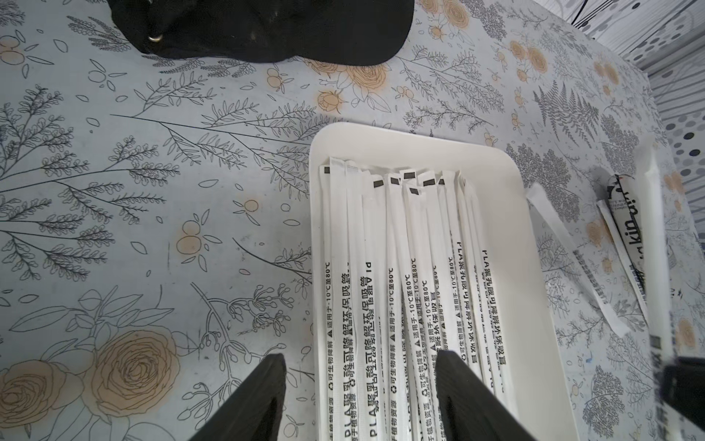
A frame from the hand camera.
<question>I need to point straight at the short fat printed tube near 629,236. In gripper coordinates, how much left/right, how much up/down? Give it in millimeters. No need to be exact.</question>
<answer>right 337mm / down 65mm</answer>
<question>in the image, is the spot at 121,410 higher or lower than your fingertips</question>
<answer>lower</answer>
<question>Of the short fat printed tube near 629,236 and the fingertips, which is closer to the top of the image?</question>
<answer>the short fat printed tube near 629,236</answer>
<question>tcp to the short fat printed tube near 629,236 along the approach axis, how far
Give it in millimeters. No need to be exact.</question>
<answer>202mm</answer>
